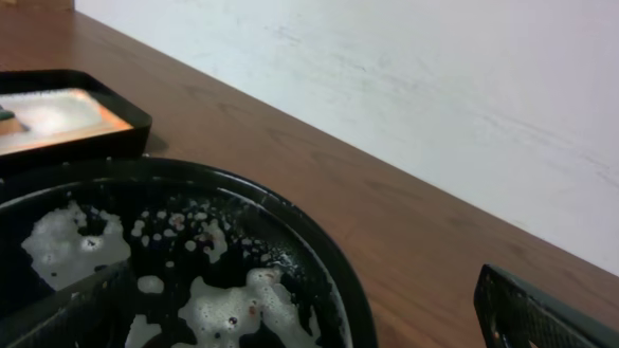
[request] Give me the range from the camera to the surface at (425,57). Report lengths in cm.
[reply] Around 54.3 cm.
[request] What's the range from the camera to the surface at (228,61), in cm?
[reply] It's roughly 69.3 cm from the lens.
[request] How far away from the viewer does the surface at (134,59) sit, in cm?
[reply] I'd estimate 68.9 cm.
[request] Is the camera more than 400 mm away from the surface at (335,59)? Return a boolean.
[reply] true
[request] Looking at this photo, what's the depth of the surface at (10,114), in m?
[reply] Approximately 0.357 m.
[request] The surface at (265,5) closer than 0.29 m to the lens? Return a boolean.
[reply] false
